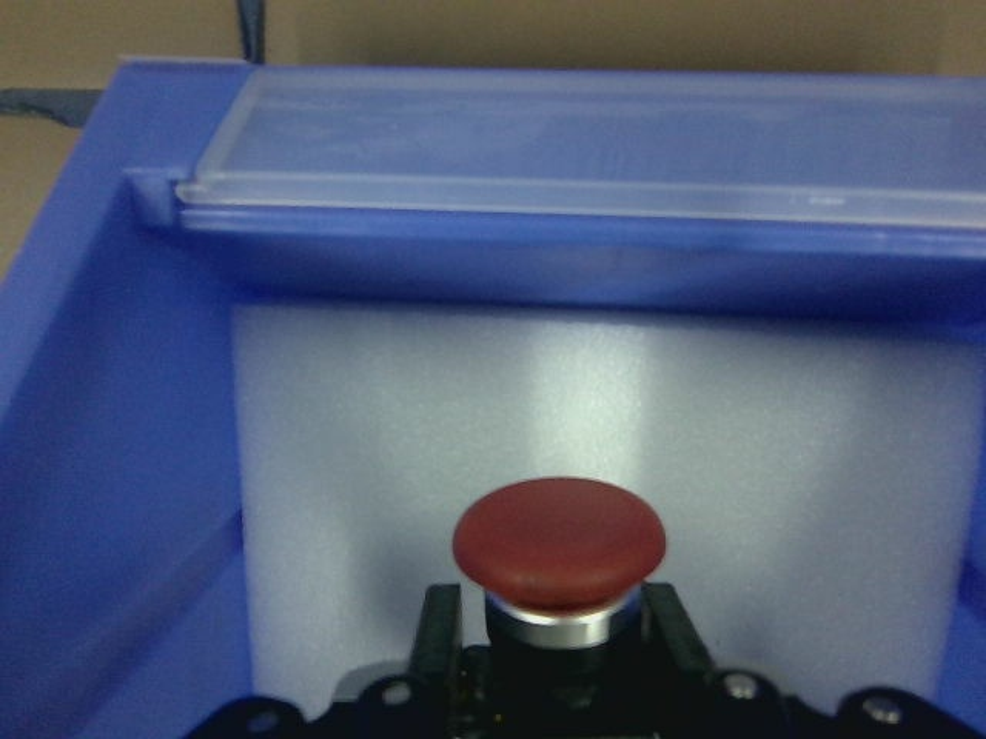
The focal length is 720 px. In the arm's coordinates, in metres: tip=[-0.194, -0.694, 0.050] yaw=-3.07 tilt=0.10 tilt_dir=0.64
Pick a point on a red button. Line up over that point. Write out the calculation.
Red button: at (552, 545)
Where the gripper would land: (548, 627)
Error right in the picture ≈ 0.002 m
Error up in the picture ≈ 0.028 m
Picture right, in the arm's axes = (cos(yaw), sin(yaw)) = (cos(-3.07), sin(-3.07)) = (-0.997, -0.072)
Picture up, in the arm's axes = (-sin(yaw), cos(yaw)) = (0.072, -0.997)
Move = error right × picture right + error up × picture up = 0.002 × (-0.997, -0.072) + 0.028 × (0.072, -0.997) = (0.000, -0.028) m
New position = tip + move = (-0.194, -0.694) + (0.000, -0.028) = (-0.194, -0.722) m
Length of the move = √(0.000² + (-0.028)²) = 0.028 m
Lined up before the move (within 0.02 m)? 0.028 ≥ 0.02, so no
